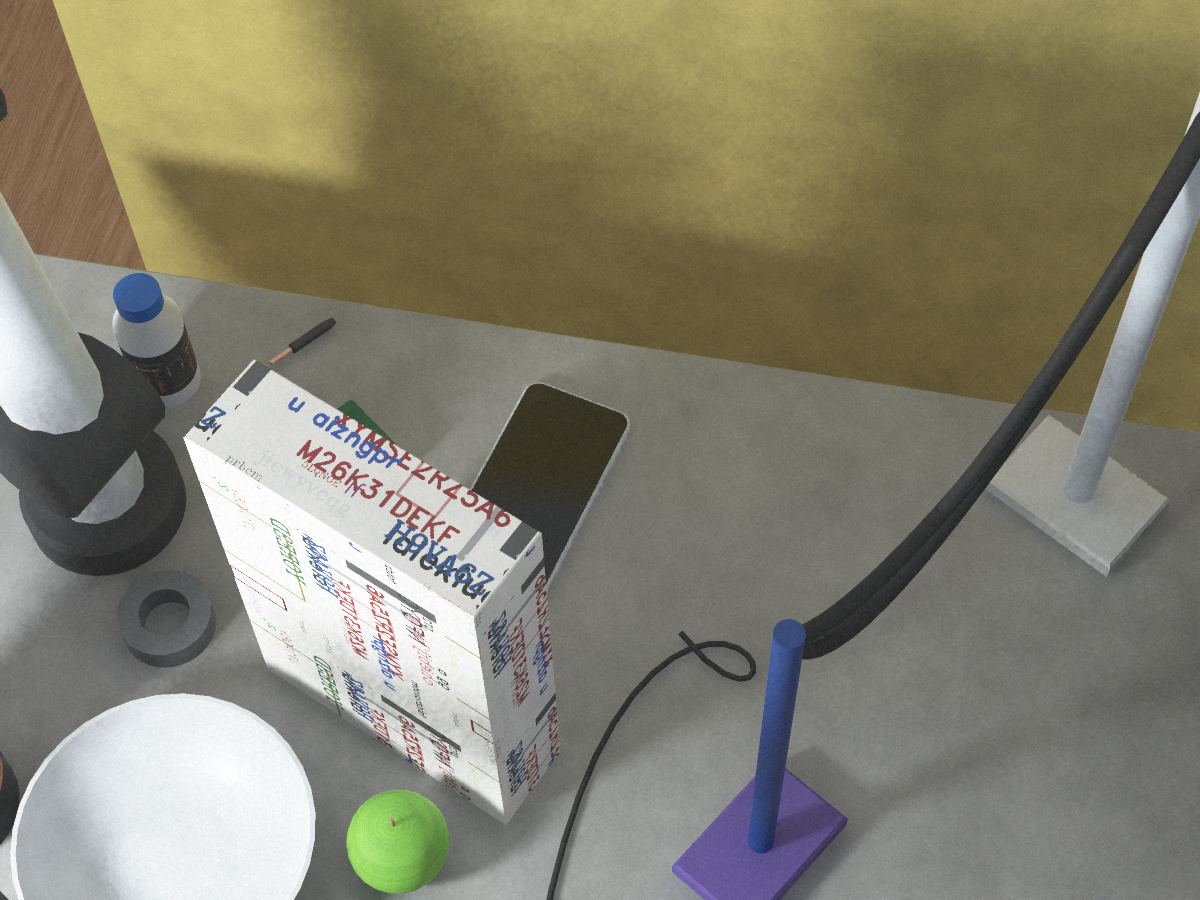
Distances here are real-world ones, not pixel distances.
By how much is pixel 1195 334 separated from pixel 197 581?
0.762 metres

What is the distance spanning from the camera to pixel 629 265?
167.5cm

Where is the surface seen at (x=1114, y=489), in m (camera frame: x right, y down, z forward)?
(0.332, 0.026, 1.389)

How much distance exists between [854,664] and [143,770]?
443 mm

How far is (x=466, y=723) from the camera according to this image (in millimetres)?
1187

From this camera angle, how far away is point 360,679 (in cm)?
124.6

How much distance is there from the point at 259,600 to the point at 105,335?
12.62 inches

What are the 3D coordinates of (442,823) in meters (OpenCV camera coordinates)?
(-0.092, 0.219, 1.258)

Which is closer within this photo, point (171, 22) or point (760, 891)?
point (760, 891)

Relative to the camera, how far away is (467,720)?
1.181 m

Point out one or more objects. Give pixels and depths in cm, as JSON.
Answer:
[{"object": "bottle", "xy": [155, 338], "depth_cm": 138.4}]

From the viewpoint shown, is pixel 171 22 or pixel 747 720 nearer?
pixel 747 720

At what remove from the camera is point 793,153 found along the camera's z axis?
4.976 ft

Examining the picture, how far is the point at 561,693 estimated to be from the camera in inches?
52.77

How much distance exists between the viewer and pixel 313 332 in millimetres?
1470

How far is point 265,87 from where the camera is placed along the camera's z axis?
1569 mm

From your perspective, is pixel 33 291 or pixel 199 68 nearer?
pixel 33 291

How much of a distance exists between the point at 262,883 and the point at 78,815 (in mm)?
120
